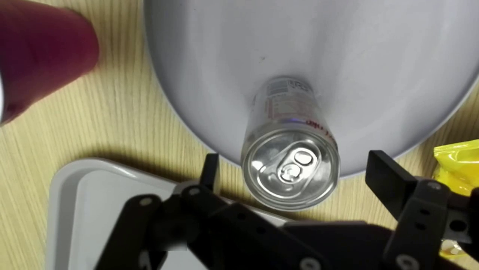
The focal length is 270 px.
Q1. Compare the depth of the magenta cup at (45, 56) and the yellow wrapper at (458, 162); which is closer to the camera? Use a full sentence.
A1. Looking at the magenta cup at (45, 56) and the yellow wrapper at (458, 162), what sits nearer the lens is the magenta cup.

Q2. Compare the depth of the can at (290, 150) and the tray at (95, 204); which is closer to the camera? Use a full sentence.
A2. Looking at the can at (290, 150) and the tray at (95, 204), what sits nearer the lens is the can.

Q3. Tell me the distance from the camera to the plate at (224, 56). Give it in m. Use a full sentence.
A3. Measured from the camera, the plate at (224, 56) is 0.229 metres away.

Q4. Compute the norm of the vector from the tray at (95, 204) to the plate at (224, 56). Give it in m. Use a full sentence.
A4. The actual distance between the tray at (95, 204) and the plate at (224, 56) is close to 0.210 metres.

